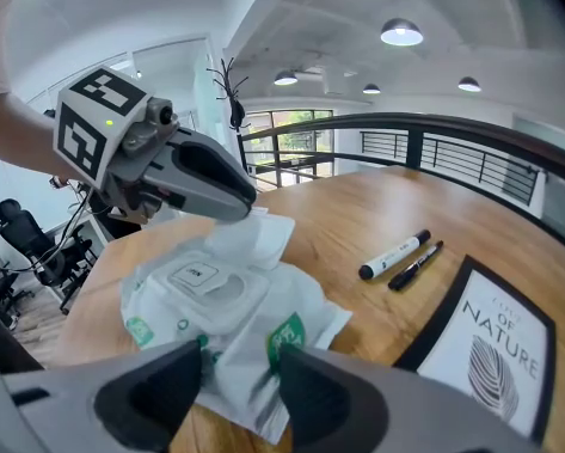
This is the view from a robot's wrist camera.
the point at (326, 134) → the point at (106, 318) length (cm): 684.1
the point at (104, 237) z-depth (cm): 104.3
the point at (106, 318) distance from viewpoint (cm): 12.9
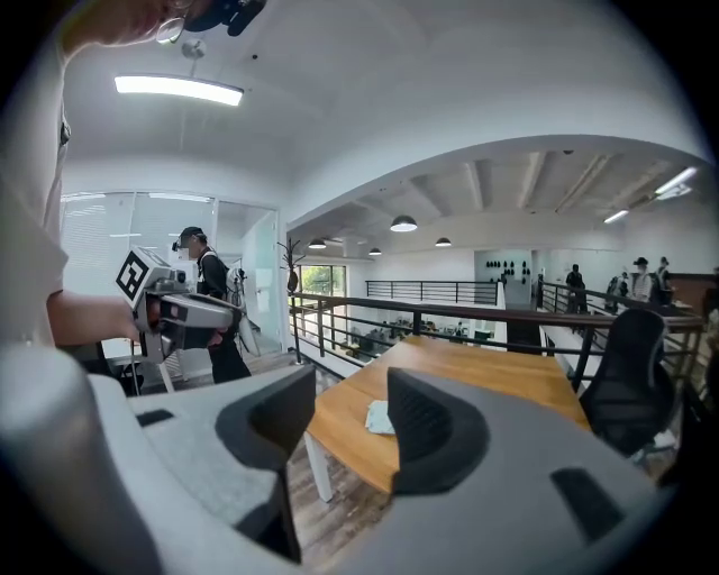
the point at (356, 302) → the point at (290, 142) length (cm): 301.0
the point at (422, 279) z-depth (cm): 647.2
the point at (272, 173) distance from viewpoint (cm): 234.0
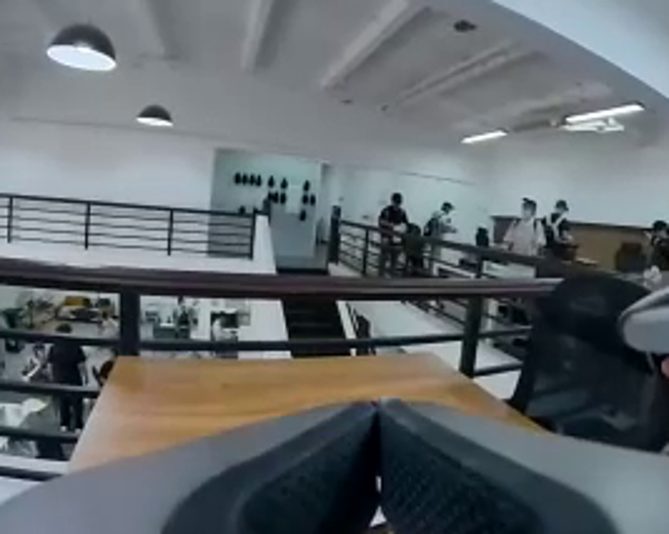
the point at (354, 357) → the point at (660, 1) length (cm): 316.3
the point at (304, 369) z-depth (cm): 112.0
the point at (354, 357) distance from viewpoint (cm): 124.6
